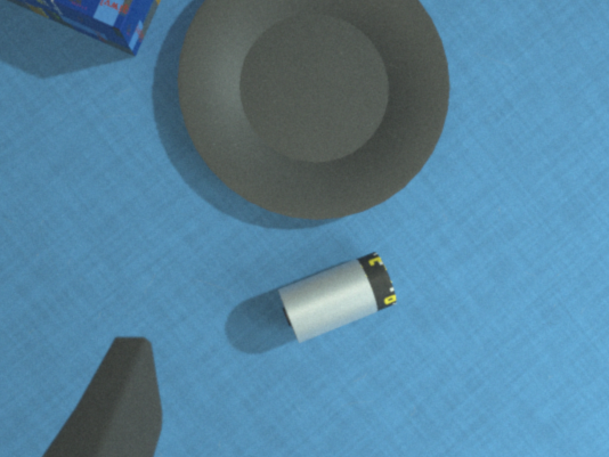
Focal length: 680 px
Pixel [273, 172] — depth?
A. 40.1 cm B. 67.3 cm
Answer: A
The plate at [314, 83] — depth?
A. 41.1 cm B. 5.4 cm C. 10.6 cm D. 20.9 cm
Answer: A
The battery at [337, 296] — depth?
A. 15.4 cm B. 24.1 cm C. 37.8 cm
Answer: C
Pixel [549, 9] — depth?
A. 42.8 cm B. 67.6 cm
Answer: A
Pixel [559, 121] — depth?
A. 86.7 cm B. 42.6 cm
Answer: B
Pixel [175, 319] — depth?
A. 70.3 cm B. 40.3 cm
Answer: B
